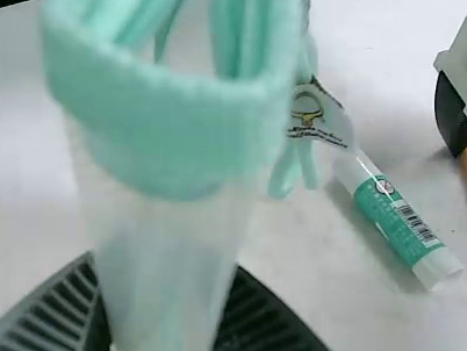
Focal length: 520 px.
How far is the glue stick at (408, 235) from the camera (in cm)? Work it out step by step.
True span: about 8.5 cm
Endpoints: (340, 156), (445, 278)
Apparent span = sqrt((445 - 340)^2 + (278 - 156)^2) = 161 px
Distance = focal length * true span / apparent span = 520 * 8.5 / 161 = 27.5 cm
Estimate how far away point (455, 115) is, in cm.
28.2
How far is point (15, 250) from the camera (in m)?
0.287
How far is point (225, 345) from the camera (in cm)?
9.5
